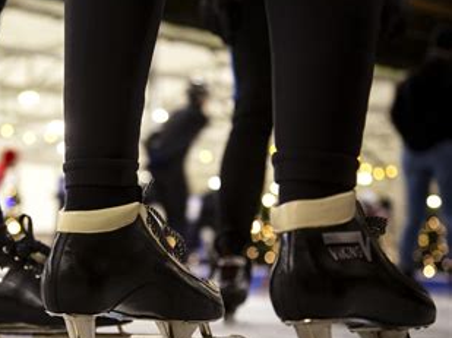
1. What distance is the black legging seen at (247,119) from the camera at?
9.1 feet
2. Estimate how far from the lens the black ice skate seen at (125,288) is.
5.5 feet
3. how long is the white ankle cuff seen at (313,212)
0.4 feet
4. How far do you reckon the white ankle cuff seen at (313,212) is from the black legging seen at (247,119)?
3.9 feet
